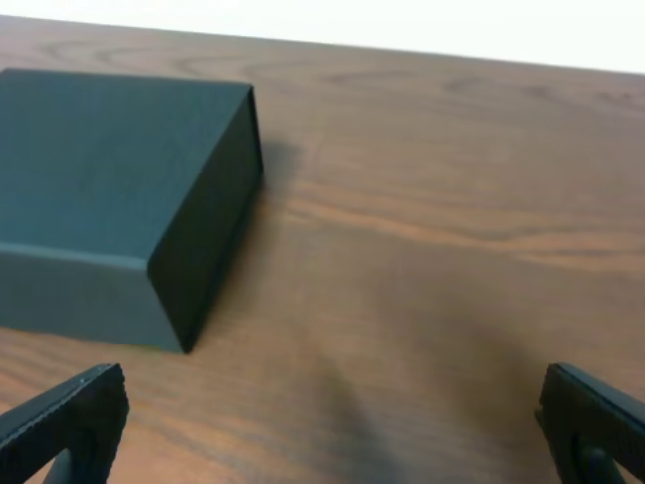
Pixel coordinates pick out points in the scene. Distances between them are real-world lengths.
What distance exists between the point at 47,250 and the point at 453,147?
336 millimetres

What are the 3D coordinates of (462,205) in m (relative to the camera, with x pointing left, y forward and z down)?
(-0.113, 0.349, -0.030)

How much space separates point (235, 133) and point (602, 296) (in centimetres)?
27.0

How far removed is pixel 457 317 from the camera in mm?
274

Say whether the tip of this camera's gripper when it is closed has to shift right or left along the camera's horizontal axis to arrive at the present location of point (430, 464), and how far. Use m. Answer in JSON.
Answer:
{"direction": "right", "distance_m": 0.052}

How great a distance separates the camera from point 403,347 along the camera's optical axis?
260 millimetres

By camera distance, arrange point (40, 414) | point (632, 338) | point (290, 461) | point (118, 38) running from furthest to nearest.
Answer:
point (118, 38) → point (632, 338) → point (290, 461) → point (40, 414)

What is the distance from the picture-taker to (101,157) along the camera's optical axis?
25.8cm

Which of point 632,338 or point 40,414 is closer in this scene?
point 40,414

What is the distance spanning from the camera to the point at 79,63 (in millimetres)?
546

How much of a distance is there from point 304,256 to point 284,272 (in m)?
0.020

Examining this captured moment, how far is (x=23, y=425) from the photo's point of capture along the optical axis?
66 millimetres

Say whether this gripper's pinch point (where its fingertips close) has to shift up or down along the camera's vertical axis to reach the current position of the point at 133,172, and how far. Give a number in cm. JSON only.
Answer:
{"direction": "up", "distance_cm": 7.4}

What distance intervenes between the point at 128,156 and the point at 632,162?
41.8 centimetres

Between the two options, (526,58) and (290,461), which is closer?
(290,461)

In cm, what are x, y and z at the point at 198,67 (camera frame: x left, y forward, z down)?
(15.1, 53.0, -21.2)

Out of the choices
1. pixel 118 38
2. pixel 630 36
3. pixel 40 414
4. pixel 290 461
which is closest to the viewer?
pixel 40 414

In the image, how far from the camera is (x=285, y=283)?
296 millimetres

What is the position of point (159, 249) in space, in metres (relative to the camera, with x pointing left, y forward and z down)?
(0.079, 0.211, 0.004)

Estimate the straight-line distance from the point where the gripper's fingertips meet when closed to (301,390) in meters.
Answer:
0.155

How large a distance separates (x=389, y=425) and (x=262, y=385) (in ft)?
0.236

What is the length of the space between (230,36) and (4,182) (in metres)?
0.438

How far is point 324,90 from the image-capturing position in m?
0.487

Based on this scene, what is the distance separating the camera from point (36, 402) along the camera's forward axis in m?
0.073

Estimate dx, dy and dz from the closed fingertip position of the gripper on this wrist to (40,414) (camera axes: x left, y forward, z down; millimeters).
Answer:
(46, -26, -7)

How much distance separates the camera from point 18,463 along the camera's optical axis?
0.065 meters

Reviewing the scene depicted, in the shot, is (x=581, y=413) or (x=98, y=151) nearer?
(x=581, y=413)
